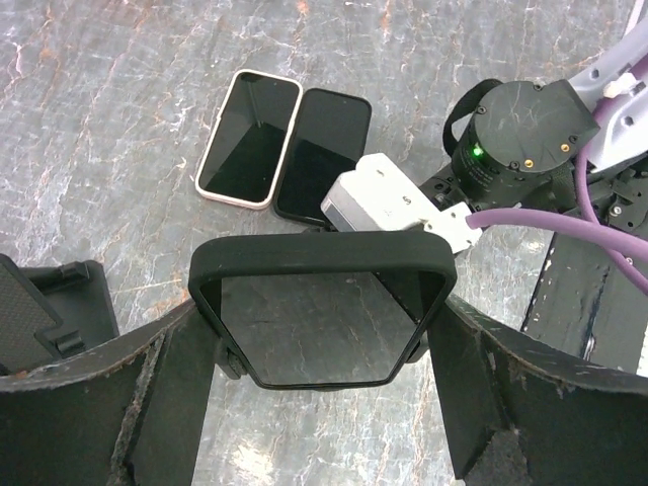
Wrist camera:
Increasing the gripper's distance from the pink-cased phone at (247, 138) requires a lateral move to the right.
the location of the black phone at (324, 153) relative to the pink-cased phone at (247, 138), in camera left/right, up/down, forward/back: 7.8 cm to the right, 1.5 cm down and 0.4 cm forward
